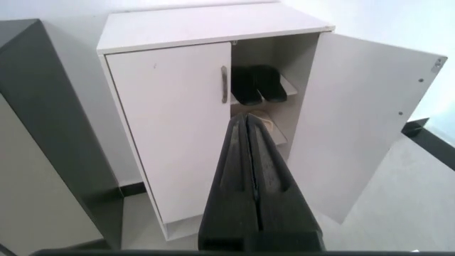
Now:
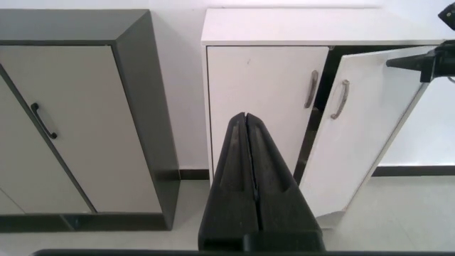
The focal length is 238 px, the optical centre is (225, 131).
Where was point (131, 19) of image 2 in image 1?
[13, 32]
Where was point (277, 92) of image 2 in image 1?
[192, 91]
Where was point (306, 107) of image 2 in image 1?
[223, 102]
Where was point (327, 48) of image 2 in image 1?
[229, 44]
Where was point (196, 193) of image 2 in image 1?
[140, 208]
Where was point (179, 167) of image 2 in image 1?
[119, 184]
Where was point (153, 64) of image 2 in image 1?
[58, 80]
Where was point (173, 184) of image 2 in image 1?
[116, 203]
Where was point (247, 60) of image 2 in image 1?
[152, 64]
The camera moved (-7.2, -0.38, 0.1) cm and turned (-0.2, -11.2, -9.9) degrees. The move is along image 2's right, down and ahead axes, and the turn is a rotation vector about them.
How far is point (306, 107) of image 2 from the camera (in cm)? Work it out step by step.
Same point in image 1: (223, 102)
Lens distortion: small
Corrected for the turn = (223, 102) rotated by (0.2, 11.2, 9.9) degrees = (275, 105)
Disparity in x = 275 − 306 = -31 px
Pixels from centre = 275 − 225 = 50 px
Depth = (focal length × move right − pixels from centre × move ahead) ÷ disparity = (238 × (-7.2) − 50 × 0.1) ÷ (-31) = (-1713.6 − 5) ÷ (-31) = -1718.6 ÷ (-31) = 55.4 cm
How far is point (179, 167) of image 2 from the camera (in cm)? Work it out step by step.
Same point in image 1: (119, 184)
Lens distortion: small
Corrected for the turn = (119, 184) rotated by (0.2, 11.2, 9.9) degrees = (164, 166)
Disparity in x = 164 − 179 = -15 px
Pixels from centre = 164 − 225 = -61 px
Depth = (focal length × move right − pixels from centre × move ahead) ÷ disparity = (238 × (-7.2) − (-61) × 0.1) ÷ (-15) = (-1713.6 − (-6.1)) ÷ (-15) = -1707.5 ÷ (-15) = 113.8 cm
